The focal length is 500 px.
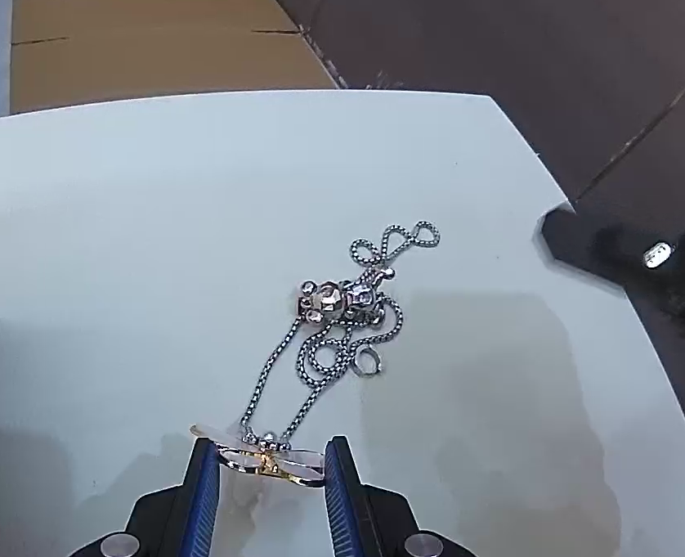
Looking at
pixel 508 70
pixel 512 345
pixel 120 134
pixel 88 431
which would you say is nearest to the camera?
pixel 88 431

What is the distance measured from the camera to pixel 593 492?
0.211 m

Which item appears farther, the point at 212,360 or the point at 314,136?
the point at 314,136

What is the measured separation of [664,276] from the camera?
0.127 m

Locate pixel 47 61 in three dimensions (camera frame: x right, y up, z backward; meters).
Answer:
(-0.571, 0.458, -0.822)

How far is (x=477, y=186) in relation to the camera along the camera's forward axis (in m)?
0.292

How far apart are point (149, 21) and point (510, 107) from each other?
81.2 centimetres

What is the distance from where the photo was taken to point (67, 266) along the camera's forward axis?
0.165 meters

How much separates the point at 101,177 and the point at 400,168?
0.505 ft

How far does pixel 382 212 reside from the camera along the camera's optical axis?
24.6 cm

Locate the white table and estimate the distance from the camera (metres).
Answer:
[137, 261], 0.179 metres

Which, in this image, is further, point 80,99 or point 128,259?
point 80,99

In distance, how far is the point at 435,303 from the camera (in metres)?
0.229

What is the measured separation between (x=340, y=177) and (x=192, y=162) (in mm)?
73

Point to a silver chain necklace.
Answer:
(333, 326)

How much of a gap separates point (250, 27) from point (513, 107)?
0.704 m

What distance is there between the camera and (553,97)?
2.244 feet

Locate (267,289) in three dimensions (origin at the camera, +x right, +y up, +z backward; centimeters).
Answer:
(-2.9, -0.4, -19.6)

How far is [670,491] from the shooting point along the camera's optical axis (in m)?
0.235
